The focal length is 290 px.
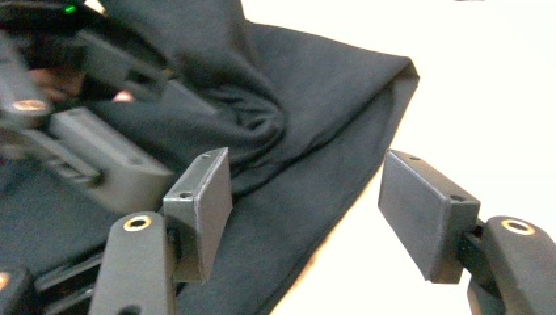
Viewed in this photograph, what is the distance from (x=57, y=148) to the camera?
97 mm

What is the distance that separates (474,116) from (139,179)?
7.06 inches

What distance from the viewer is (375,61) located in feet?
0.62

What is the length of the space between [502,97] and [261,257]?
17.0 cm

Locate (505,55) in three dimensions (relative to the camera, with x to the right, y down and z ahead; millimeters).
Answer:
(155, -69, 192)

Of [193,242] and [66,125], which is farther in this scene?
[66,125]

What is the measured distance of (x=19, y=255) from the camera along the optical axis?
17.0cm

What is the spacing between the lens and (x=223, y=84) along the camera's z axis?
0.17 metres

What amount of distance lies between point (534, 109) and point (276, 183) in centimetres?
15.2

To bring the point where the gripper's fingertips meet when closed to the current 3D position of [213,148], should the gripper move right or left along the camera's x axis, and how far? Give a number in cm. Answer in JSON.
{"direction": "left", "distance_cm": 4.4}

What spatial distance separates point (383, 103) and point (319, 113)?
1.69 inches

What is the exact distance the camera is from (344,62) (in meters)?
0.20

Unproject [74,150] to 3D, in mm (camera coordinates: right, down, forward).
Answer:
(-71, -2, 99)

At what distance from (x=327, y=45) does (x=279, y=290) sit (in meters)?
0.17

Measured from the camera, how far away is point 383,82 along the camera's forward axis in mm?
180

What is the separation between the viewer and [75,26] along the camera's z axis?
141mm

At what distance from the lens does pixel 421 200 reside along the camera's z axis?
74 mm

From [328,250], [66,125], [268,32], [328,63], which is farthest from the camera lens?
[268,32]

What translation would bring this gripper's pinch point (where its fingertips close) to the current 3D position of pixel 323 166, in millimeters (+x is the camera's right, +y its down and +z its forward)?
(17, -2, 50)

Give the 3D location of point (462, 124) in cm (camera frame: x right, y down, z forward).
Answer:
(10.7, -1.9, 16.4)

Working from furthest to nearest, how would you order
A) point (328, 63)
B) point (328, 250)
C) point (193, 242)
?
point (328, 63) → point (328, 250) → point (193, 242)

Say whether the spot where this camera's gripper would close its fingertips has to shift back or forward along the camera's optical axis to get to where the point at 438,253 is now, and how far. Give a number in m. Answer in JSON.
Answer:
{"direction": "back", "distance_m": 0.045}

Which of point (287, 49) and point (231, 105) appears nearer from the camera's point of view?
point (231, 105)

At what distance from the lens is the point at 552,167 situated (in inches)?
5.41

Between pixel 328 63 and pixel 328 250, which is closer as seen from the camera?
pixel 328 250

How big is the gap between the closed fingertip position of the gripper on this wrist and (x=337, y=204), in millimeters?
44
